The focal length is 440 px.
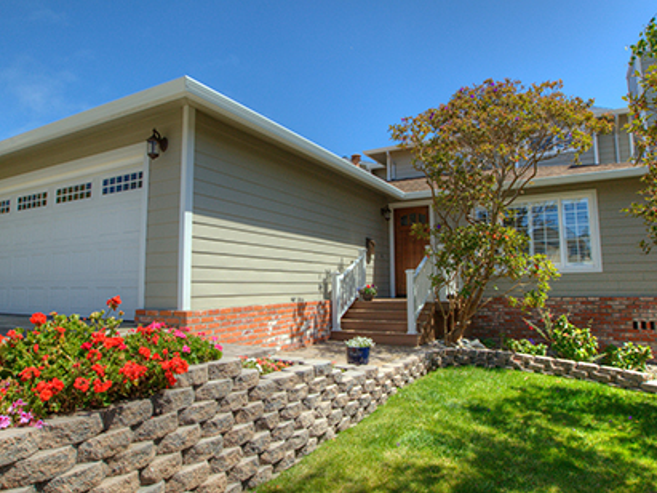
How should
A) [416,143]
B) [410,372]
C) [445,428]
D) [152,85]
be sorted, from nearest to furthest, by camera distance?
[445,428] → [152,85] → [410,372] → [416,143]

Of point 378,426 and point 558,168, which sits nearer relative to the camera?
point 378,426

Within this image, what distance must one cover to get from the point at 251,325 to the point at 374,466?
3173 millimetres

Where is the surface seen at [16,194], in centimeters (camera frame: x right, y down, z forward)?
(-556, -93, 788)

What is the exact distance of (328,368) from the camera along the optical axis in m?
4.22

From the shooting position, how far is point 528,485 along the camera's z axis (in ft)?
10.6

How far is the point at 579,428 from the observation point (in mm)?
4426

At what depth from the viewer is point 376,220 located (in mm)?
10432

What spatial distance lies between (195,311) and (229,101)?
2.60 metres

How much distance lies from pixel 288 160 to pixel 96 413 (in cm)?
558

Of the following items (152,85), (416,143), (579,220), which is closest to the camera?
(152,85)

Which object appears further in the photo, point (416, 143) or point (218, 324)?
point (416, 143)

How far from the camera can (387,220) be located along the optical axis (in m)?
10.9

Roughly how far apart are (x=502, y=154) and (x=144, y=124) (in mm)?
5446

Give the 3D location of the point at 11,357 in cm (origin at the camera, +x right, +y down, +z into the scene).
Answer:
(-175, 61, 245)

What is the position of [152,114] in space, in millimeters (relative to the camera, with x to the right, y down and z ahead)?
(-2292, -1725, 5726)

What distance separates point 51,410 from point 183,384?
710 mm

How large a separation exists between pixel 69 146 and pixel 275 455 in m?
5.86

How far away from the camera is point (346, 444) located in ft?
13.1

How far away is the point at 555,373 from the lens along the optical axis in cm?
685

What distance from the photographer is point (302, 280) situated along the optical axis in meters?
7.61

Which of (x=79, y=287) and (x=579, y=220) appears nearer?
(x=79, y=287)

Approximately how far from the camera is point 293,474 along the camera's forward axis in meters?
3.42
